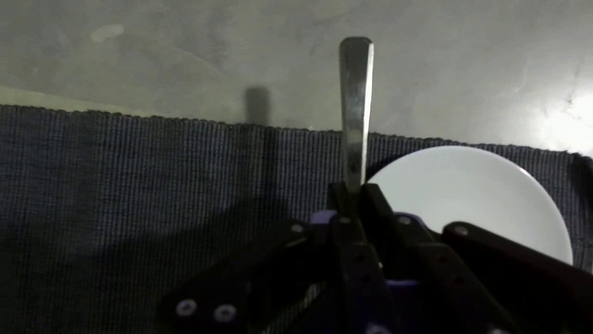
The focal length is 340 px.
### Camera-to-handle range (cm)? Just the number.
16

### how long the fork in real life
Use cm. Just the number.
7

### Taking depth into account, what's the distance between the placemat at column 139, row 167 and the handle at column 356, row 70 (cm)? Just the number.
15

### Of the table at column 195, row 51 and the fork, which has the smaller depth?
fork

